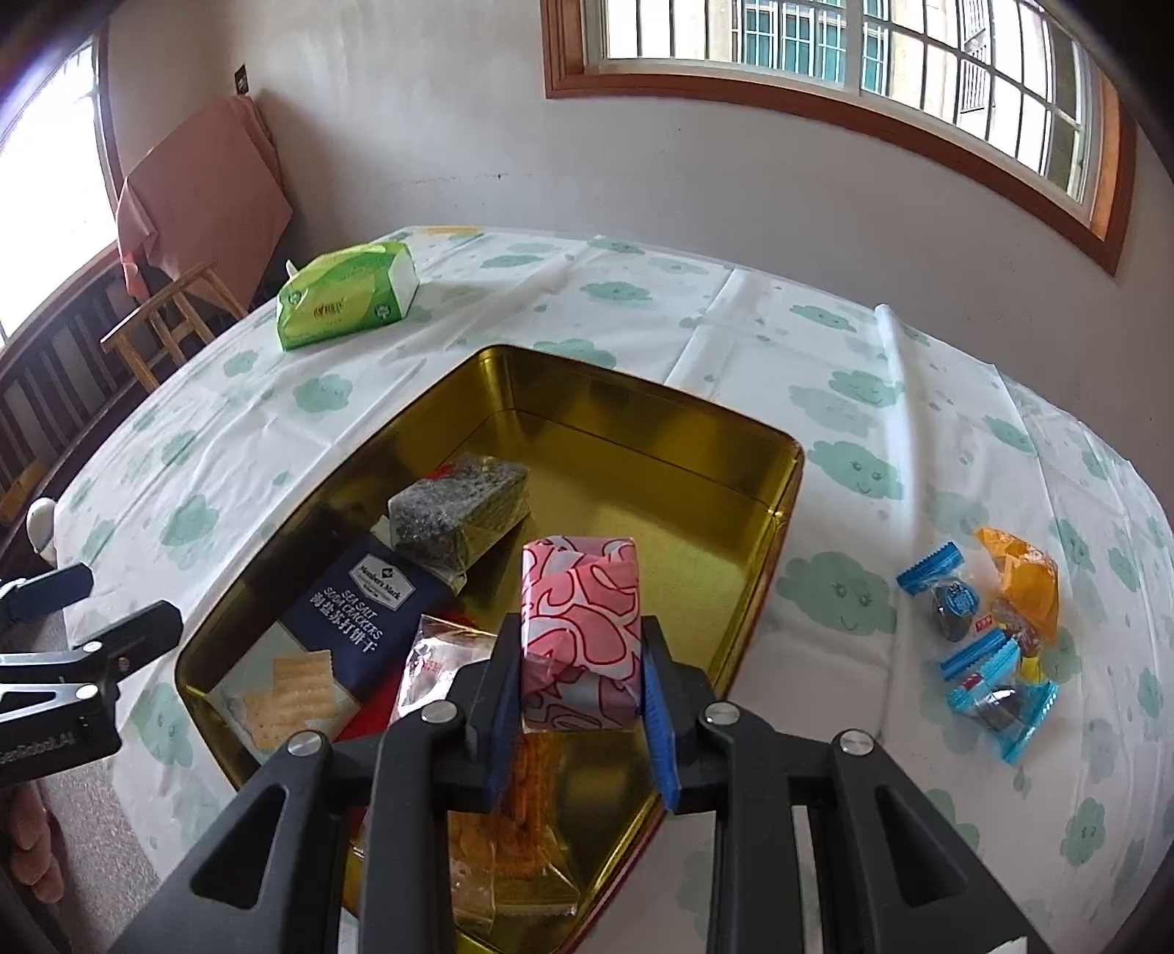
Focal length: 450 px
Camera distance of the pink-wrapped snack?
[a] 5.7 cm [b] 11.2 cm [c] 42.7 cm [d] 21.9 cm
b
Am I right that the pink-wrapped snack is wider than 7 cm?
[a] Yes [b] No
b
